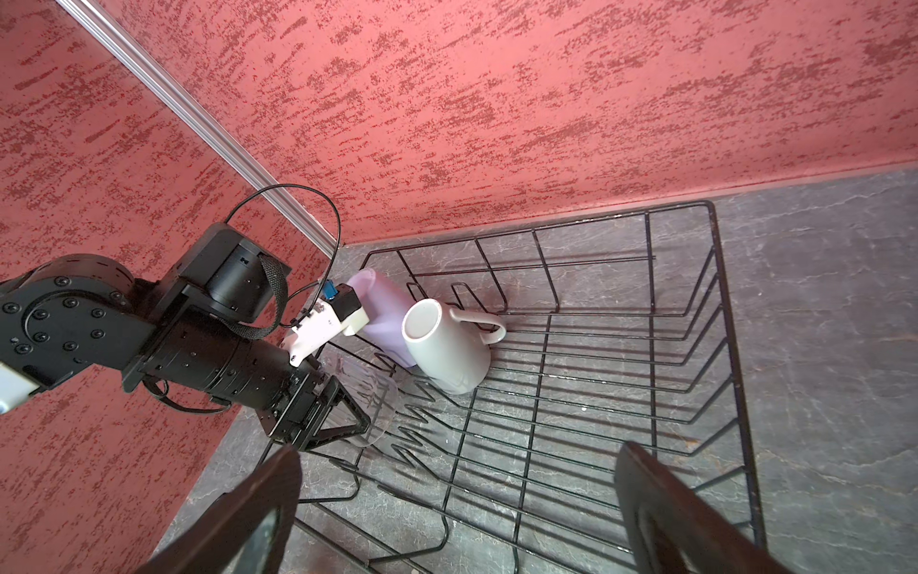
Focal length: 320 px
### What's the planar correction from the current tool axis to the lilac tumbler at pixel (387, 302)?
Go 87mm left and 117mm down.

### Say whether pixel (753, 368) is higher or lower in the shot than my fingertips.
Pixel (753, 368) is higher in the shot.

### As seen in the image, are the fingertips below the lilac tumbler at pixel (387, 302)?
Yes.

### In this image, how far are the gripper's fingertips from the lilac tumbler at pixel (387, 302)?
The gap is 327mm.

